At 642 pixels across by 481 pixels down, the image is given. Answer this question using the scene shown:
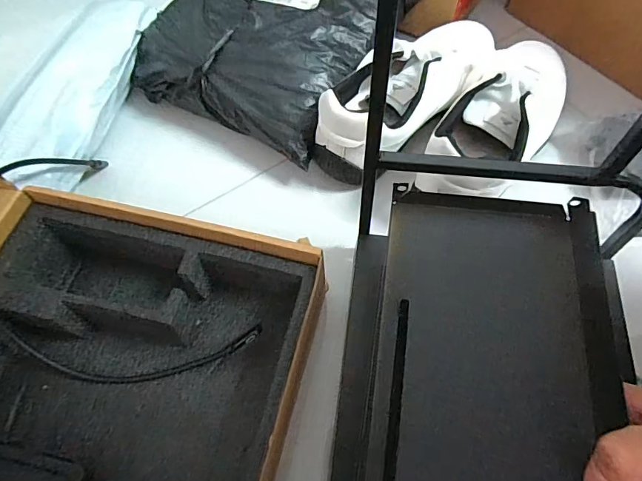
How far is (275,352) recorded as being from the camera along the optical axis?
37.0cm

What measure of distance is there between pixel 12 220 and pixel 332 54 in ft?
1.09

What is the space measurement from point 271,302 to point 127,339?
4.86 inches

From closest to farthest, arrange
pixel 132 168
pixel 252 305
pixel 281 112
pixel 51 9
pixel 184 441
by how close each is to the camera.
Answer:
pixel 184 441 → pixel 252 305 → pixel 281 112 → pixel 132 168 → pixel 51 9

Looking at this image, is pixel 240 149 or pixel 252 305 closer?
pixel 252 305

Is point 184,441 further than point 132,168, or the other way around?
point 132,168

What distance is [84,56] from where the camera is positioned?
46.8 cm

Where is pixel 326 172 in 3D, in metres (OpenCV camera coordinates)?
(0.007, -0.072, 0.452)

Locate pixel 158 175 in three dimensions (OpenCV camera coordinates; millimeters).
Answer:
(-178, -72, 487)

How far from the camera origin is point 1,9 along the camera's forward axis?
65.7cm

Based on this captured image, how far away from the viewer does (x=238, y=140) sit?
1.598ft

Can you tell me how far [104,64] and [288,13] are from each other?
20.3 centimetres

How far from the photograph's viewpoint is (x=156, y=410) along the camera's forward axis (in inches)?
13.85

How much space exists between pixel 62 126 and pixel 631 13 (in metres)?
0.61

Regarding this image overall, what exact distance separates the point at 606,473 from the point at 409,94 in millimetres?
364

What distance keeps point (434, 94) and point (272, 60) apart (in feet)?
0.57

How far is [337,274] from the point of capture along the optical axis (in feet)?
1.35

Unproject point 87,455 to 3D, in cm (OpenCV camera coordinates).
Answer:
(-17.3, 16.0, 33.3)

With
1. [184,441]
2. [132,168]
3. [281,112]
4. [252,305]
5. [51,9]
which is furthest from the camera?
[51,9]

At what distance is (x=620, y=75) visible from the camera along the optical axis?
1.648ft

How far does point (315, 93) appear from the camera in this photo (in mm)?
444

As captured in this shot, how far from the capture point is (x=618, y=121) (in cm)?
42.0

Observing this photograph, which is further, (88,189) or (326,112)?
(88,189)
